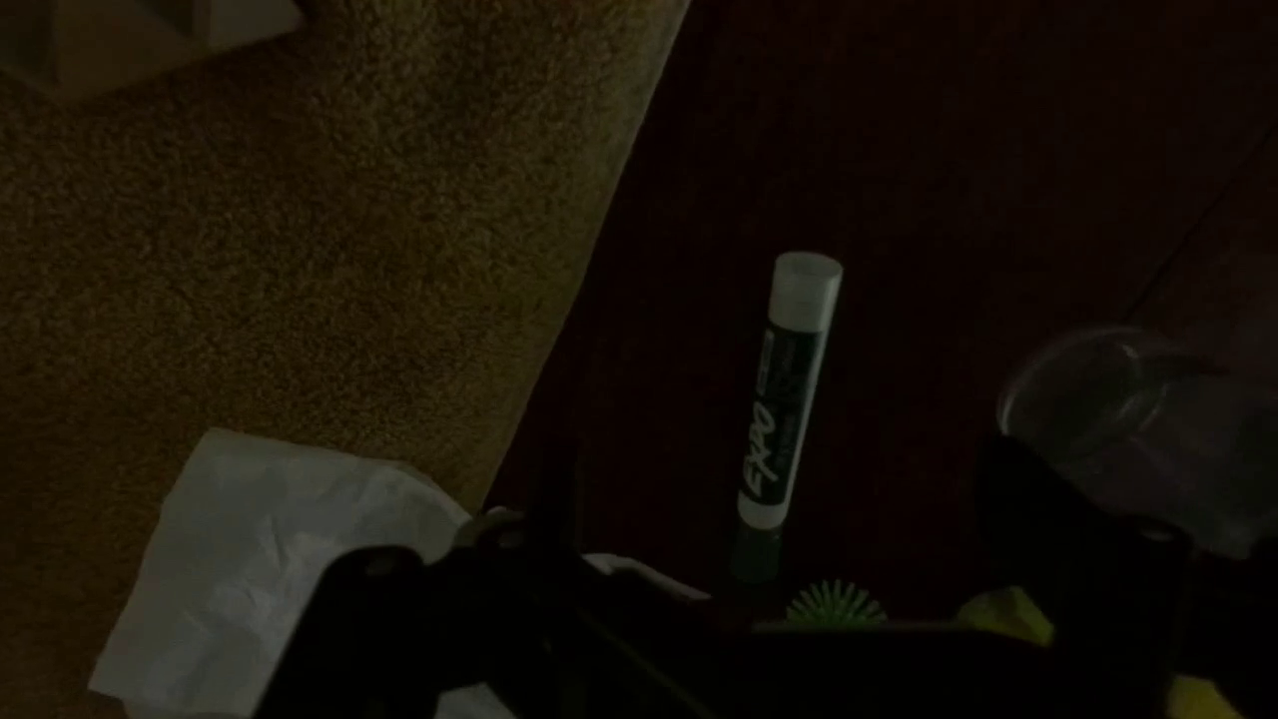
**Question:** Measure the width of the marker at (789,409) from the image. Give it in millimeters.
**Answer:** 17 millimeters

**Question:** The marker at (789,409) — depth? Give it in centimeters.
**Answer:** 21.5 centimeters

